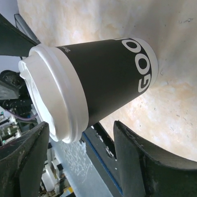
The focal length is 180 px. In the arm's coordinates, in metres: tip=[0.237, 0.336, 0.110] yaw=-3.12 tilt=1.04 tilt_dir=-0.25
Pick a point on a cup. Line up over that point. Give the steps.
Cup: at (109, 78)
Going straight down, the gripper lands at: (113, 110)
Error right in the image ≈ -0.001 m
Error up in the image ≈ 0.035 m
Image right, in the arm's axes = (cos(yaw), sin(yaw)) = (cos(-3.12), sin(-3.12)) = (-1.000, -0.022)
Image up, in the arm's axes = (-sin(yaw), cos(yaw)) = (0.022, -1.000)
Move = error right × image right + error up × image up = -0.001 × (-1.000, -0.022) + 0.035 × (0.022, -1.000) = (0.002, -0.035) m
New position = tip + move = (0.237, 0.336) + (0.002, -0.035) = (0.239, 0.301) m
Distance to move = √(0.002² + (-0.035)²) = 0.035 m
Lined up to begin with (within 0.02 m)? 0.035 ≥ 0.02, so no
